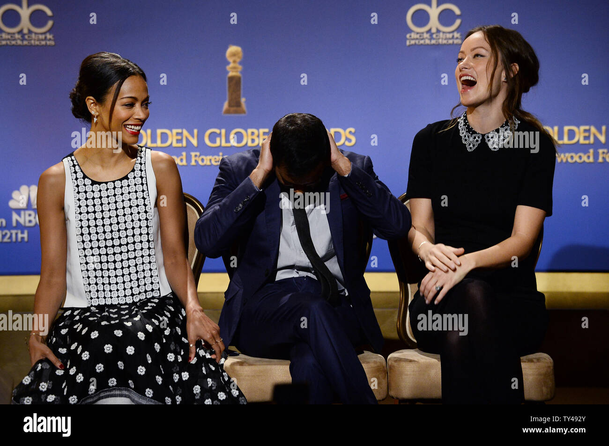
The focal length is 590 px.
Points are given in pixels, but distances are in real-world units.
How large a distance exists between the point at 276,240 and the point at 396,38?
5.88 ft

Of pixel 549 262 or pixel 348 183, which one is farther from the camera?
pixel 549 262

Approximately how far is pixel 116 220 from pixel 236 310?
558mm

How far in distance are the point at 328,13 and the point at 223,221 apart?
6.08 feet

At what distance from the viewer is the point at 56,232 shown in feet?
6.75

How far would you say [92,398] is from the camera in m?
1.79

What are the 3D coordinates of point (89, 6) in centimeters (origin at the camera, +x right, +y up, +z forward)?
(-127, 128, 349)

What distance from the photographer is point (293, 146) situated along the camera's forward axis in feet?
6.64

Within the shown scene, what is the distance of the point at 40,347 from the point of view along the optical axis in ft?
6.27

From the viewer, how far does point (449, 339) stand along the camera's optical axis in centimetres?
196

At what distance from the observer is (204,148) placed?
354 centimetres

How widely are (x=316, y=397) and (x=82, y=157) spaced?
3.91 ft

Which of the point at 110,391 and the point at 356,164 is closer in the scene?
the point at 110,391

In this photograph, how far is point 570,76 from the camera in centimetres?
344

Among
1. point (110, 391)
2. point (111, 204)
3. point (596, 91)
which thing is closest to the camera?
point (110, 391)

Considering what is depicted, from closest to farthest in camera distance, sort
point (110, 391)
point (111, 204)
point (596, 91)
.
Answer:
1. point (110, 391)
2. point (111, 204)
3. point (596, 91)

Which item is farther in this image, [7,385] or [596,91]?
[596,91]

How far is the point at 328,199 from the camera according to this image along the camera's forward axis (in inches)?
90.2

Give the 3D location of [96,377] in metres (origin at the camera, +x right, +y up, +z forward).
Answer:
(-0.64, -0.47, 1.81)

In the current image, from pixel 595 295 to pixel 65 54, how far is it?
342 cm

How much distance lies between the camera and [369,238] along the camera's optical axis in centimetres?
246

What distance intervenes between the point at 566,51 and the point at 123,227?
2727mm

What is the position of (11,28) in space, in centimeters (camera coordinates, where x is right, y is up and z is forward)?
(-174, 116, 352)
